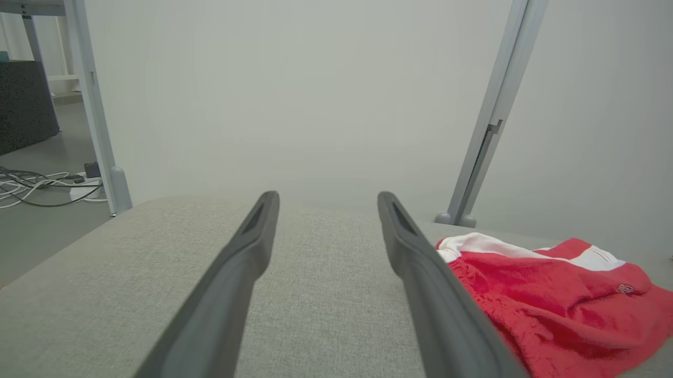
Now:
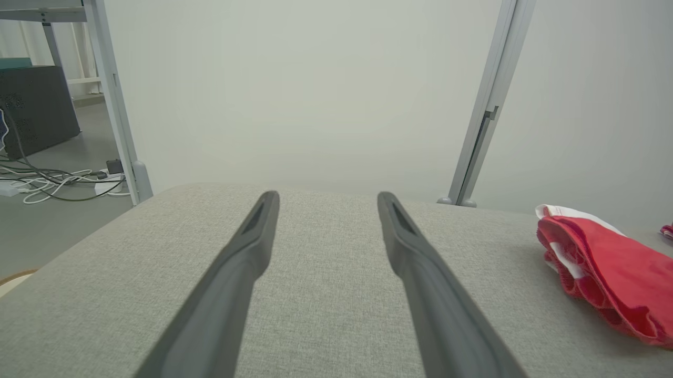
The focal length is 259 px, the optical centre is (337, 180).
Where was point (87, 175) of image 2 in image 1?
[63, 178]
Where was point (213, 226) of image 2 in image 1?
[191, 254]
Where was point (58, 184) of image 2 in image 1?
[30, 187]
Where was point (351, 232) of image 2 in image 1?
[352, 263]
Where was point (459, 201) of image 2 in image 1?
[459, 217]
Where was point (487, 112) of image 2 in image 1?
[490, 125]
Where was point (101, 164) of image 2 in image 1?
[78, 166]
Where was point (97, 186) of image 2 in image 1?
[72, 190]
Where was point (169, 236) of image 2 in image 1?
[137, 267]
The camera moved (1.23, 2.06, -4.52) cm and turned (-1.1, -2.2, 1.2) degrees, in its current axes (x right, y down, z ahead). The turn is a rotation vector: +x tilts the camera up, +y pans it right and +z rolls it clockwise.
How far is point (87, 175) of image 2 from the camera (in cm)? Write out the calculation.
Same point in image 1: (63, 178)
Lens distortion: too large to triangulate
Depth ≈ 125.1 cm
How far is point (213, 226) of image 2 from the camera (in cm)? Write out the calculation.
Same point in image 1: (191, 254)
Lens distortion: small
Corrected for the turn = (191, 254) rotated by (1.1, 2.2, -1.2) degrees = (206, 250)
Shift in y = 250 - 226 = 24 px
Pixels from centre = 250 - 180 = 70 px
Depth = (focal length · move down - pixels from centre · move ahead) / shift = (259 · 2.06 - 70 · (-4.52)) / 24 = (533.54 - (-316.4)) / 24 = 849.94 / 24 = 35.4 cm
